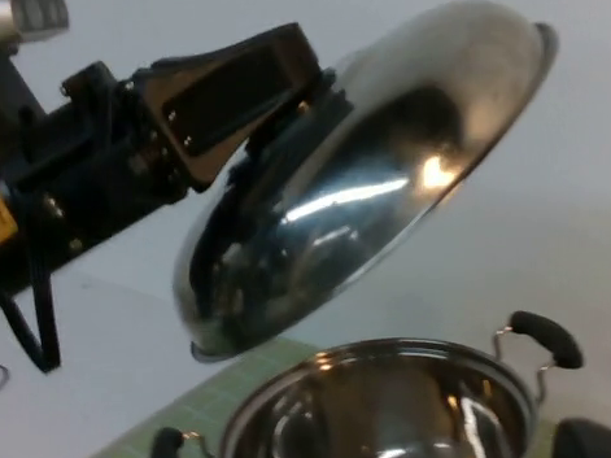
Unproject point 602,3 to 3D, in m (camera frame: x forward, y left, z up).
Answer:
(0.563, -0.207, 0.157)

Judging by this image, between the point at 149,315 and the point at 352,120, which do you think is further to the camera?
the point at 149,315

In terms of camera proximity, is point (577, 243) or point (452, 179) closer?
point (452, 179)

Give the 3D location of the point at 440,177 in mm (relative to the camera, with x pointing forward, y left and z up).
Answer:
(285, -49, 19)

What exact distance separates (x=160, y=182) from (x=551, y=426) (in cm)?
54.4

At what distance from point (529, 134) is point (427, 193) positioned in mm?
392

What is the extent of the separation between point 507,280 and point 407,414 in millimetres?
155

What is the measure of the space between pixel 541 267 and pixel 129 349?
594 millimetres

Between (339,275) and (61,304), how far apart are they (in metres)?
1.050

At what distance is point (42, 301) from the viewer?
1.217 ft

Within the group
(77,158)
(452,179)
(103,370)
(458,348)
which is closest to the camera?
(452,179)

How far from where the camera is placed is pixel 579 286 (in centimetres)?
67.1

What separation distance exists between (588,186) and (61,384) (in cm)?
69.4

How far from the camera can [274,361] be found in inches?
37.01

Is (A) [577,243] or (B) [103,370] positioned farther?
(B) [103,370]

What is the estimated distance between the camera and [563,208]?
651 mm

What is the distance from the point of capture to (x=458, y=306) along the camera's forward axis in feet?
2.554

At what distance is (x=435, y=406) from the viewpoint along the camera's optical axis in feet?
2.186

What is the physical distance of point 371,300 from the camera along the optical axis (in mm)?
867

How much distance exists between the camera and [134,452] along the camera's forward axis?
0.818 meters

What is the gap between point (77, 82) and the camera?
34.0 cm

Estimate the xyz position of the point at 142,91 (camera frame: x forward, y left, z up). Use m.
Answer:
(0.322, 0.066, 0.056)

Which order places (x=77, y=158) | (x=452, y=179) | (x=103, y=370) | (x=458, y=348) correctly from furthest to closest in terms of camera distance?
(x=103, y=370)
(x=458, y=348)
(x=77, y=158)
(x=452, y=179)
